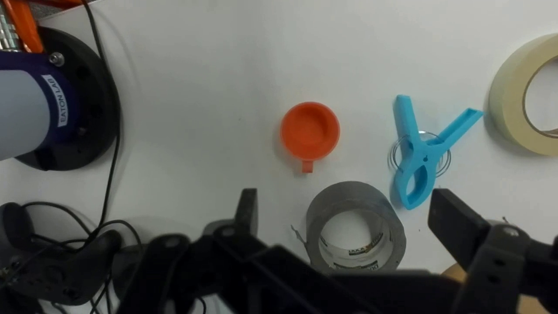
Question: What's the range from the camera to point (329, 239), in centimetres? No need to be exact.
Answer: About 39 centimetres.

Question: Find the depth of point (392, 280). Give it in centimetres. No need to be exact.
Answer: About 9 centimetres.

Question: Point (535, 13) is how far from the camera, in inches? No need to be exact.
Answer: Its depth is about 12 inches.

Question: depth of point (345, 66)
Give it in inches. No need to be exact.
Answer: About 13 inches.

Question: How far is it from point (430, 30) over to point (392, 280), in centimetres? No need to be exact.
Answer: Approximately 30 centimetres.

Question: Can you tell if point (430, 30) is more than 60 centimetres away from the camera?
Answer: No

